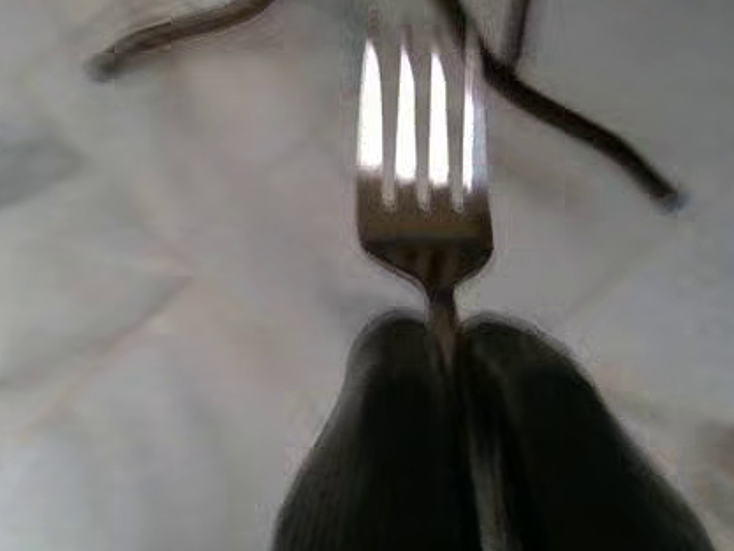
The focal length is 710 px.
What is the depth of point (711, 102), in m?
0.804
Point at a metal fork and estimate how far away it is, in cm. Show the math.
Position in the image: (423, 219)
Edge pixels: (358, 198), (486, 198)
Span in pixels = 486 - 358 = 128 px
Physical span ≈ 2.0 cm
Distance = focal length * physical span / span in pixels = 710 * 2.0 / 128 = 11.1 cm
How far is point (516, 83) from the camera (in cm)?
65.6
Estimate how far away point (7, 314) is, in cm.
75.3
